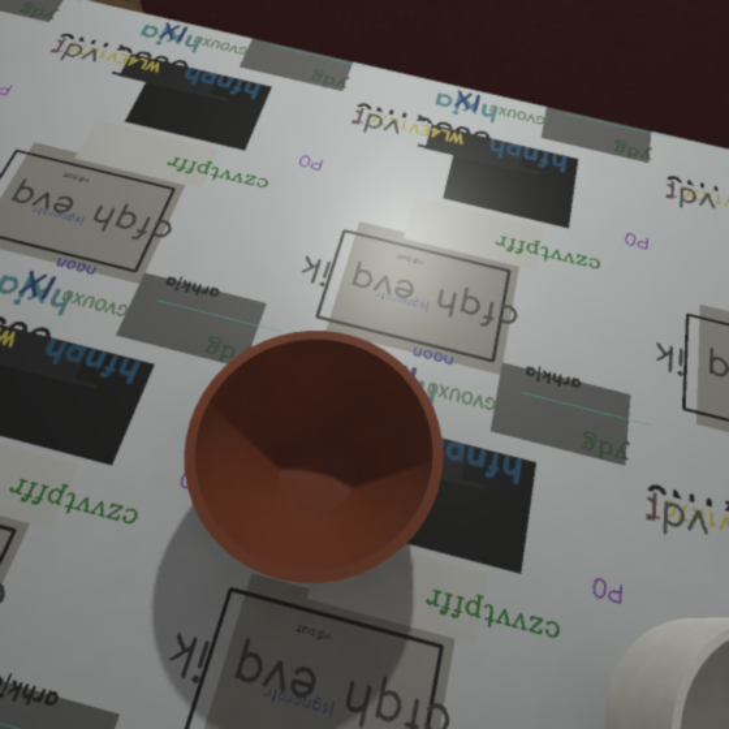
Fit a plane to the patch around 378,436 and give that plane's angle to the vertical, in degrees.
38°
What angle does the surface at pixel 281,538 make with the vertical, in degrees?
35°
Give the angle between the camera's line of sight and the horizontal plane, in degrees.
67°
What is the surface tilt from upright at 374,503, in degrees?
39°
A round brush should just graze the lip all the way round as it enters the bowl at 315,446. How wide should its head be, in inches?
3.8 in
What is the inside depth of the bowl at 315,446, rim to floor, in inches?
2.1 in
